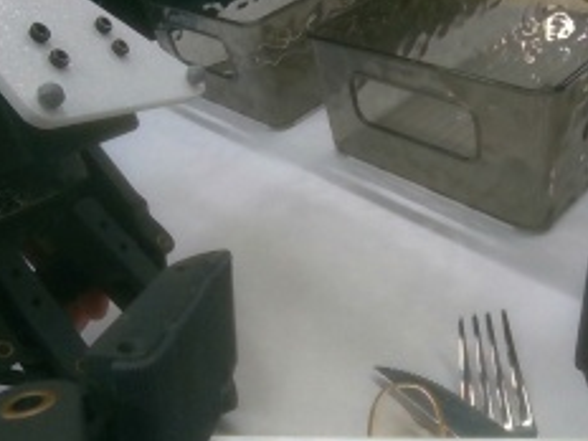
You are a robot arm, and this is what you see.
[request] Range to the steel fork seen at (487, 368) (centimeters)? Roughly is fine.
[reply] 21
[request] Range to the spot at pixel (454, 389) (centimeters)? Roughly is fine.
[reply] 20
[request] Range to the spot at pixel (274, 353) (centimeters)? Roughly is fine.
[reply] 24
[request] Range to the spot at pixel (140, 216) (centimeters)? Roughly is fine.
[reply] 22
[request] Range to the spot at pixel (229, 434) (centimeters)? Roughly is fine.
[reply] 21
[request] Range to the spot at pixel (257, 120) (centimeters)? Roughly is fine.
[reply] 41
